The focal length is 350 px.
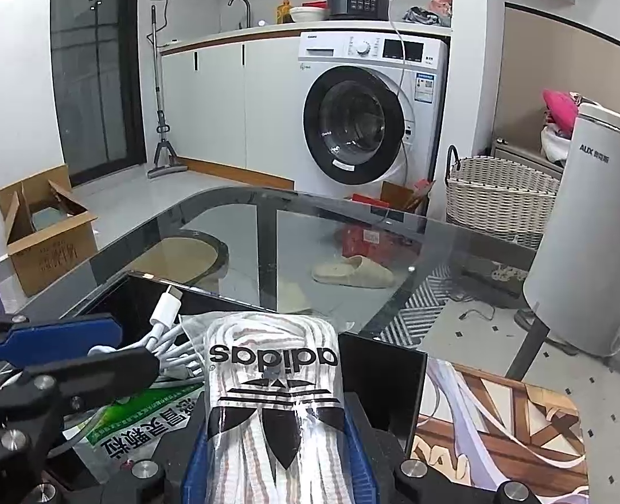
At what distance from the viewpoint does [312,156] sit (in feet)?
5.091

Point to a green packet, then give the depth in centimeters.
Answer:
(140,425), 12.0 centimeters

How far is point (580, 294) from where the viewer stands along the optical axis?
0.267 meters

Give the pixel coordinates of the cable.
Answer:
[170, 345]

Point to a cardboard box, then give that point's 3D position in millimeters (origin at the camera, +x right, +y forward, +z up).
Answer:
(49, 229), at (-858, 944, 119)

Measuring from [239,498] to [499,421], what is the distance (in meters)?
0.198

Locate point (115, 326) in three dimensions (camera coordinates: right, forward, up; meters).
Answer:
(-0.087, 0.137, -0.031)

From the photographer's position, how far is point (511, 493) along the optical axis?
0.057 meters

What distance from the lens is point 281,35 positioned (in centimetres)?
144.2

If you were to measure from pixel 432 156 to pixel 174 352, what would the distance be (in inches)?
50.96

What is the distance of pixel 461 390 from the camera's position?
0.722 ft

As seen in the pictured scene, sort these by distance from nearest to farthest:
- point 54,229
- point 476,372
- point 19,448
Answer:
point 19,448
point 476,372
point 54,229

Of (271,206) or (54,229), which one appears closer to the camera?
(271,206)

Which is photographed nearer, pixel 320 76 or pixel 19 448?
pixel 19 448

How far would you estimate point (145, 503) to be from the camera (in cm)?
5.6

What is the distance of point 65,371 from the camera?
0.289ft

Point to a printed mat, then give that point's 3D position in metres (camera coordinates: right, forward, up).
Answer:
(502, 425), at (0.135, 0.192, -0.109)

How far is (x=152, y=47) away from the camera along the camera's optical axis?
1.900m

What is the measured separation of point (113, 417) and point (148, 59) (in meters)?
2.464

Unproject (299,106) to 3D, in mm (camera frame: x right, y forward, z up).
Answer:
(-36, 1557, 686)

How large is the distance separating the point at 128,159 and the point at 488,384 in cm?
243.9
